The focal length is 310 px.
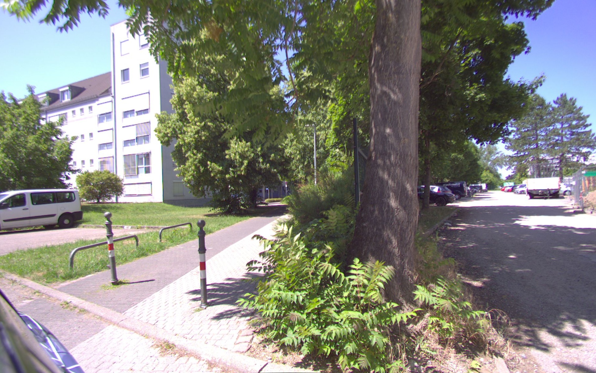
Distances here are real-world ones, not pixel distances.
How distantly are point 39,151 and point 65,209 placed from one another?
9.45 m

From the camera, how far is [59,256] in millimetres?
6880

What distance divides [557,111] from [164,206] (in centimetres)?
6341

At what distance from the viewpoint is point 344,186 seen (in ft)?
20.1

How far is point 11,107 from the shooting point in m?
23.9

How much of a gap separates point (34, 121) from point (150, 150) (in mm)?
10432

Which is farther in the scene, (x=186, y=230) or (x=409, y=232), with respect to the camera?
(x=186, y=230)

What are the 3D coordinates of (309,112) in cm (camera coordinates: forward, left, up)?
(398, -21, 90)

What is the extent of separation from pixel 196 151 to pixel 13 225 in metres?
8.73

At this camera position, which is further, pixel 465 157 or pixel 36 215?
pixel 465 157

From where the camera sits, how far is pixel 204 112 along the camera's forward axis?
402 cm

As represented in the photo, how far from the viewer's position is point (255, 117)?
4.34 meters

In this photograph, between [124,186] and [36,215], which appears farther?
[124,186]

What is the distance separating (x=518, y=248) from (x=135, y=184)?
34070 mm

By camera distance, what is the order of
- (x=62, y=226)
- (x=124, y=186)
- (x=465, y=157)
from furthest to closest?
1. (x=465, y=157)
2. (x=124, y=186)
3. (x=62, y=226)

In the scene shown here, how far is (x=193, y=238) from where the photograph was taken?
380 inches

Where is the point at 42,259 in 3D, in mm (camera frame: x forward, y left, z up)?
(6703, 5442, -1545)

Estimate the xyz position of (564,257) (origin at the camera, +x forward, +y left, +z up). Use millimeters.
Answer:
(6020, -5277, -1358)

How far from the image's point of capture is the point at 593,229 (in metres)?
9.16

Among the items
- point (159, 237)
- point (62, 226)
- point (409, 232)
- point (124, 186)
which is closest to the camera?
point (409, 232)

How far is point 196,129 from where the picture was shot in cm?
1693

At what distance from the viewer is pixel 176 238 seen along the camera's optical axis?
8.94 metres

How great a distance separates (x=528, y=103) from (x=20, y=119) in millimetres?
29449
